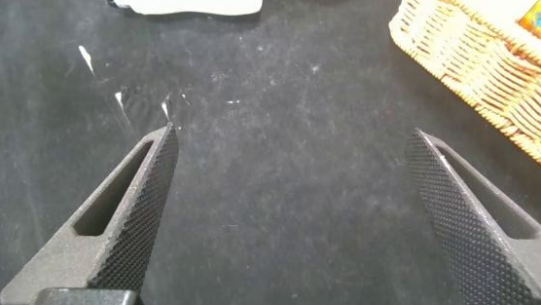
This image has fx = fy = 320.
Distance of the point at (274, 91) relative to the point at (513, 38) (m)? Best guess: 0.158 m.
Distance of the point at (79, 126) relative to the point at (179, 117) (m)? Best guess: 0.088 m.
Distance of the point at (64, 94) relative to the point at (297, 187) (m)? Best guess: 0.225 m.
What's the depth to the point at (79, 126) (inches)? It's roughly 10.5 in from the lens.
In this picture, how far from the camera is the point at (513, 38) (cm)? Estimated at 17.7 cm.
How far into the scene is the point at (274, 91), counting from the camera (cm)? 26.1 cm.
